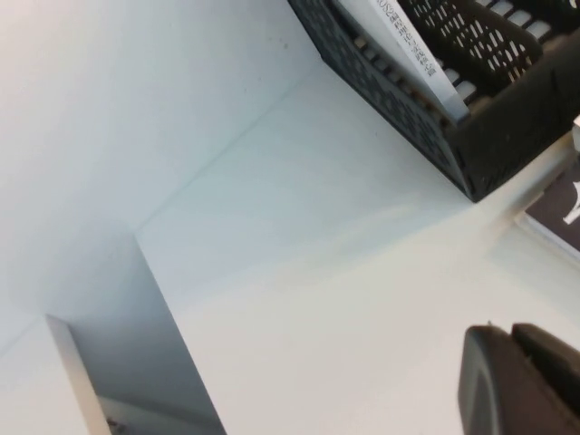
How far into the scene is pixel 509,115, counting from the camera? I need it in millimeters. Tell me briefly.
Maybe 393mm.
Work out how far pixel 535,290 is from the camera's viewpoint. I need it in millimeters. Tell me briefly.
Maybe 391mm.
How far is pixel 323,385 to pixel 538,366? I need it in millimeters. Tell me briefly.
Best guess: 352mm.
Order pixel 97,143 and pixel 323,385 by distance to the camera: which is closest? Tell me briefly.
I'd say pixel 323,385.
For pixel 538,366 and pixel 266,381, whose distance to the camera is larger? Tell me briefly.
That's pixel 266,381.
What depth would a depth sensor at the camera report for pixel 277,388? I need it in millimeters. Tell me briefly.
The camera is 446mm from pixel 277,388.
